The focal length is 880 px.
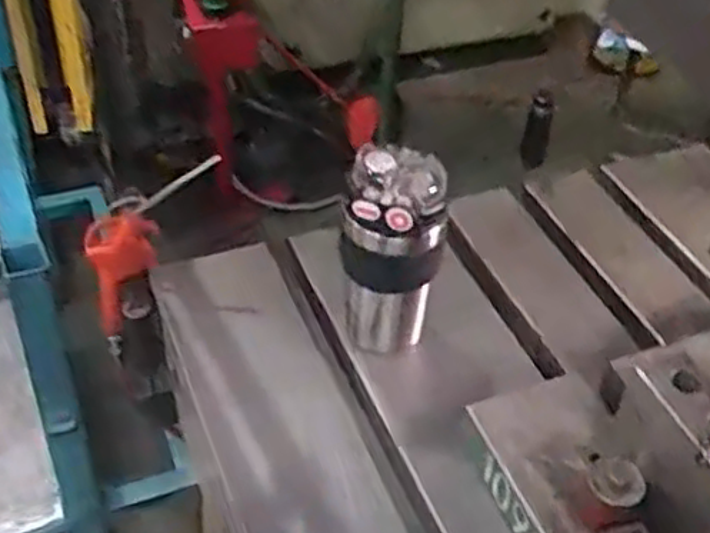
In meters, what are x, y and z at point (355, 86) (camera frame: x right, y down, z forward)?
(0.002, -0.501, 2.450)

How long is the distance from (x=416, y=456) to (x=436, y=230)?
17.8 cm

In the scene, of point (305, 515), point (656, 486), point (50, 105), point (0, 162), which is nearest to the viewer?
point (656, 486)

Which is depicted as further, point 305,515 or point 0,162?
point 0,162

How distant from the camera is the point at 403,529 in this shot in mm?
671

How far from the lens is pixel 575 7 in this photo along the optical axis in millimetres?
2485

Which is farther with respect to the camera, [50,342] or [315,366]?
[50,342]

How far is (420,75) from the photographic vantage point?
2.387m

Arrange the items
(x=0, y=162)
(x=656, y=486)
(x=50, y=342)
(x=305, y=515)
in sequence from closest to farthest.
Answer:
(x=656, y=486) → (x=305, y=515) → (x=50, y=342) → (x=0, y=162)

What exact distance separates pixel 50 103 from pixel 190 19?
0.996 metres

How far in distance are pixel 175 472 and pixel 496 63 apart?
176.6 cm

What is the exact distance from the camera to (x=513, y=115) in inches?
103.04

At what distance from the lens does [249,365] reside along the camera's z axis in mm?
724

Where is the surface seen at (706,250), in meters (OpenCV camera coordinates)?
(0.367, -0.016, 0.909)

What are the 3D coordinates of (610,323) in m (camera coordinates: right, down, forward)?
(0.229, 0.051, 0.783)

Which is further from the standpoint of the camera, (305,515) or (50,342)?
(50,342)

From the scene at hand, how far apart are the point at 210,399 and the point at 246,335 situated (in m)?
0.073

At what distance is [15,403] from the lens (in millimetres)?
1125

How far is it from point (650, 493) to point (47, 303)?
1.941ft

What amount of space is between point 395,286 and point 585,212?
0.872ft

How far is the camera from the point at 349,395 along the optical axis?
2.308ft

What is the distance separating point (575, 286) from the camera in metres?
0.787

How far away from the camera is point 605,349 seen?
31.15 inches
